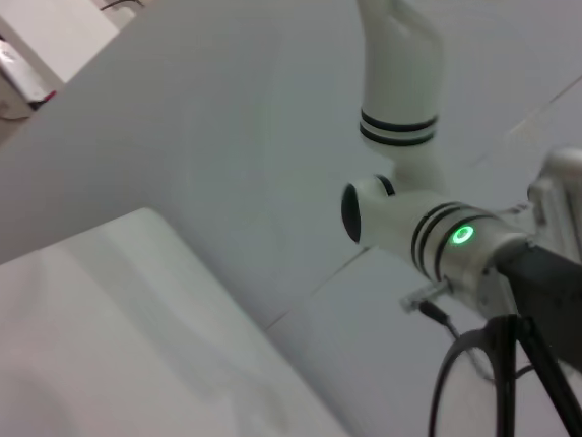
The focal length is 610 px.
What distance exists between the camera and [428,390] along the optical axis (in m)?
0.75

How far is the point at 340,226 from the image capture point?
726 millimetres

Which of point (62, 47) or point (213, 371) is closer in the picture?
point (213, 371)

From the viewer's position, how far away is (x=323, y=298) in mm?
746

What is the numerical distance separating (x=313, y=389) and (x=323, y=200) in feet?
0.78

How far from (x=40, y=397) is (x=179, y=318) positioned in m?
0.22

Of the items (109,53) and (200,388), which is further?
(109,53)

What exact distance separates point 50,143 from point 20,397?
440mm

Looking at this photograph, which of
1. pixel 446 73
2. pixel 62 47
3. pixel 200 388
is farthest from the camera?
pixel 62 47

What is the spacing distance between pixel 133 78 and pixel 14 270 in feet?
1.10

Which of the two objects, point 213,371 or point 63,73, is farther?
point 63,73

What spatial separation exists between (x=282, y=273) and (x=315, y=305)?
5.6 cm

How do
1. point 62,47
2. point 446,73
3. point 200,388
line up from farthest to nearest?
1. point 62,47
2. point 446,73
3. point 200,388

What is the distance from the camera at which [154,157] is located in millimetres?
733

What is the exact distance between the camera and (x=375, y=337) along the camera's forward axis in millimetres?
747

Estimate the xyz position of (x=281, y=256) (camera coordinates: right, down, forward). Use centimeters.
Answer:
(-1.1, 4.6, 74.1)

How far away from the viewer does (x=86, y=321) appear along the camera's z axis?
47.4 cm

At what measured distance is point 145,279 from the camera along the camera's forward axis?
595mm

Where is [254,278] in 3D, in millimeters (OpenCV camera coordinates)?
(-45, 74, 750)

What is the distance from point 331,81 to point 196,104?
158 mm

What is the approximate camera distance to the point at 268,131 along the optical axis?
0.71 meters

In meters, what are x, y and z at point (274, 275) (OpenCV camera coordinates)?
(-0.020, 0.070, 0.747)

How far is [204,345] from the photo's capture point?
0.60 metres
